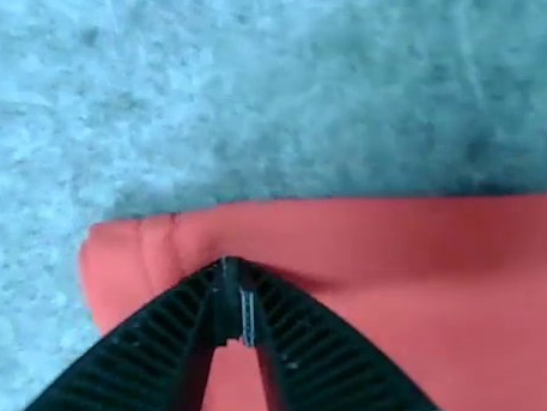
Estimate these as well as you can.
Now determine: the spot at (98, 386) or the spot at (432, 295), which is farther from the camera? spot at (432, 295)
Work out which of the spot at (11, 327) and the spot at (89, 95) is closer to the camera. spot at (89, 95)
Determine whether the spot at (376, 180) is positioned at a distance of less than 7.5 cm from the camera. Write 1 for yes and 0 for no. 0
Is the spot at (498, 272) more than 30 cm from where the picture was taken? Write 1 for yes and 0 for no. 0
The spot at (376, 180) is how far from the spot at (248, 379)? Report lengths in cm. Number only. 6.0
